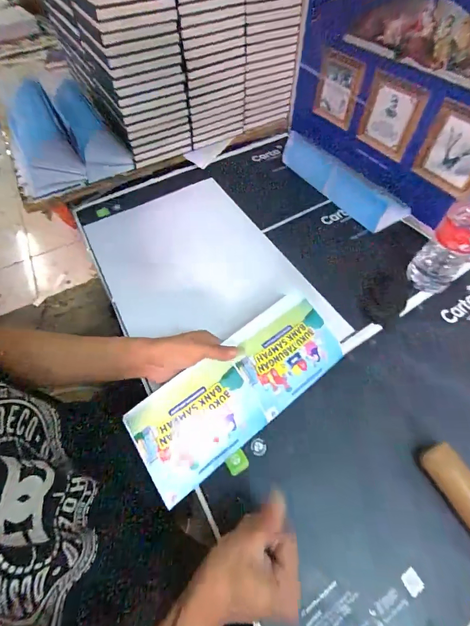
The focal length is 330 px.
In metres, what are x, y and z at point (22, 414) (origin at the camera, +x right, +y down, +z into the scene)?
(-0.209, 0.093, 0.336)

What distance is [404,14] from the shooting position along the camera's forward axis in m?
0.50

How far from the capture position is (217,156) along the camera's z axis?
2.651ft

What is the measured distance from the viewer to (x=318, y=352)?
0.51m

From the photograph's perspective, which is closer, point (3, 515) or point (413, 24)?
point (3, 515)

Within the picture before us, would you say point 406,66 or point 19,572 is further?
point 406,66

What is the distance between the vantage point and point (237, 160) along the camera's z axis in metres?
0.81

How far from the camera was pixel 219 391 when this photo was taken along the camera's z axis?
46.4 centimetres

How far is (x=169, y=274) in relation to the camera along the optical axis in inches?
26.34

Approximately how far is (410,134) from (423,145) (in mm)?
38

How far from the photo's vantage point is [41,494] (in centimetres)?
32.7

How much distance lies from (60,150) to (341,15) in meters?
0.70

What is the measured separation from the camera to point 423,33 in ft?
1.63

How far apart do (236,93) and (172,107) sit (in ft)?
0.57

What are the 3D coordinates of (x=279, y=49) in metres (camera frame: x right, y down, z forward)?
(0.111, -0.656, 0.697)

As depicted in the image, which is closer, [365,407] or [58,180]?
[365,407]

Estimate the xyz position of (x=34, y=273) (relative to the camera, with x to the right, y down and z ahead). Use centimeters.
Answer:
(-117.6, -25.0, 184.9)

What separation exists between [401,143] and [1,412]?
2.584 ft

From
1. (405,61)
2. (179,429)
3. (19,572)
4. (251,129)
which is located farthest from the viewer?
(251,129)

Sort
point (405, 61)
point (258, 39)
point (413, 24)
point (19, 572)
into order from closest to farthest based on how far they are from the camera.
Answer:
point (19, 572), point (413, 24), point (405, 61), point (258, 39)

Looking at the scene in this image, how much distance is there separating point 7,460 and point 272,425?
315 mm

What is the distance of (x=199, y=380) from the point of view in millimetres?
466

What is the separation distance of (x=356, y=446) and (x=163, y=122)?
0.72 meters
